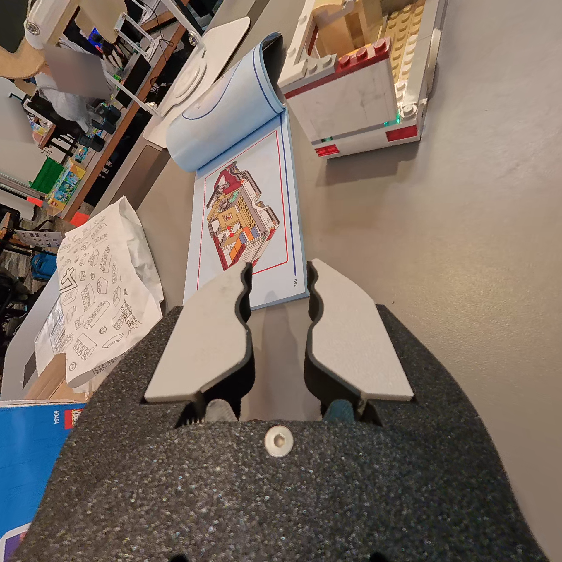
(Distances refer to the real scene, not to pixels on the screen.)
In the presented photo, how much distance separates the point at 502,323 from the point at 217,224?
21.6 cm

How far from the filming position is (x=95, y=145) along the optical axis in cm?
126.6

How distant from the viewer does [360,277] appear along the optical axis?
0.14m

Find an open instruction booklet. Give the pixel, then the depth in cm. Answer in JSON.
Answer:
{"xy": [243, 219], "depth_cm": 21.2}

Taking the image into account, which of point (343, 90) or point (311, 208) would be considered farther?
point (311, 208)

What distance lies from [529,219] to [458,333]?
6.1cm

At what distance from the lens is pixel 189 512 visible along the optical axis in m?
0.04

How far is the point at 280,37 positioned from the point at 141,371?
38.6 cm

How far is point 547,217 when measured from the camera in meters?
0.10

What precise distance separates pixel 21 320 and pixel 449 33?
18.339 feet

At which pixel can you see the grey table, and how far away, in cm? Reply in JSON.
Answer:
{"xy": [441, 273], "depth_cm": 12.0}

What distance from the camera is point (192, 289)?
22.1 centimetres

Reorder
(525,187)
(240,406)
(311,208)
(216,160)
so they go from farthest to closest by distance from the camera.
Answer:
1. (216,160)
2. (311,208)
3. (240,406)
4. (525,187)

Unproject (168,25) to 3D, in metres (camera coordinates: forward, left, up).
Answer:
(1.350, 0.644, 1.465)

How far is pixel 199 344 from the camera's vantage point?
7.6 cm

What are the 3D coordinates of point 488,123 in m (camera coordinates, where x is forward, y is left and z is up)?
(0.130, -0.115, 0.087)

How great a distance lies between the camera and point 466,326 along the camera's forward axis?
0.11 meters

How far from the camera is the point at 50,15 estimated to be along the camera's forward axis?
11.59 inches

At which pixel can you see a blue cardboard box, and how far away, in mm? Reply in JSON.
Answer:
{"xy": [30, 450], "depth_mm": 191}

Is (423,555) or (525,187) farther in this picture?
(525,187)
